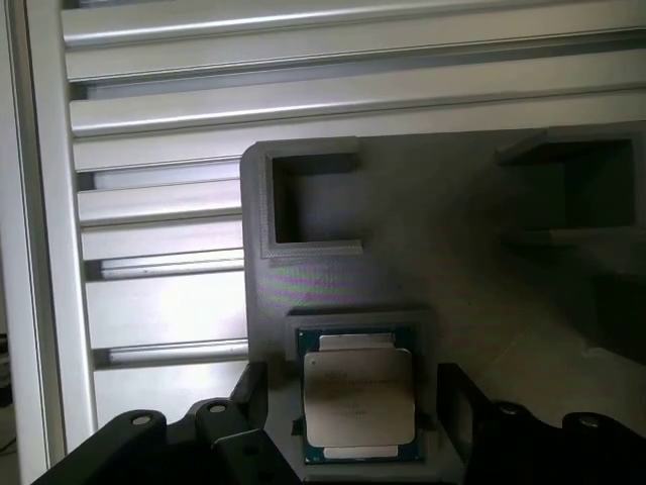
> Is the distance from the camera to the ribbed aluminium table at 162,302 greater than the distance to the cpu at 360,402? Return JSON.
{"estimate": true}
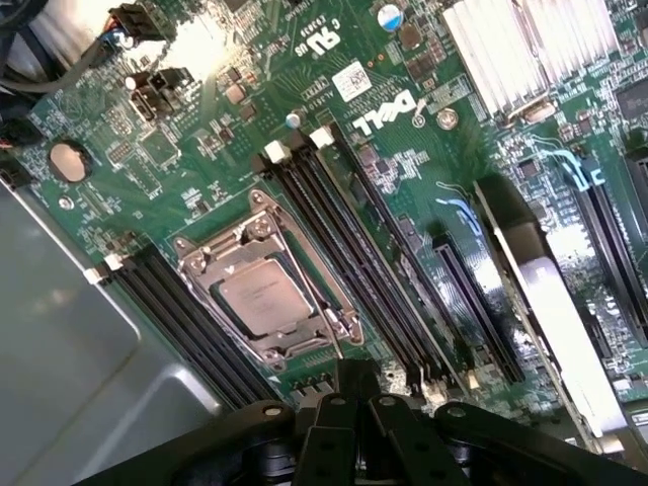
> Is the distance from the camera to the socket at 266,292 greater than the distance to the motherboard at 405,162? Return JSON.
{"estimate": true}
